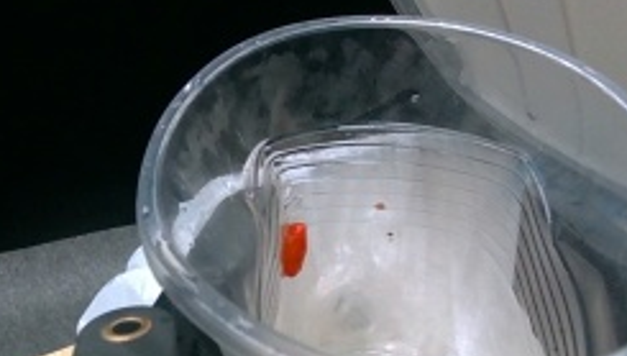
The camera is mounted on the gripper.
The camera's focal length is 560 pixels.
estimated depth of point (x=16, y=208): 123.6 cm.
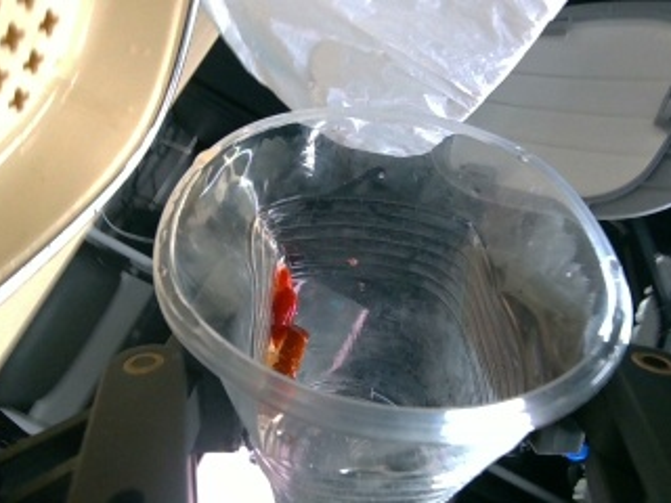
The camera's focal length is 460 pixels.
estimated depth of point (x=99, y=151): 13.9 cm.
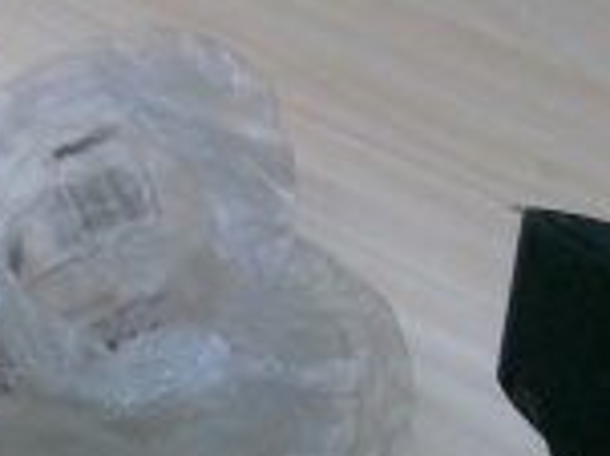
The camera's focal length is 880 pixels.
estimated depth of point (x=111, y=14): 26.6 cm.
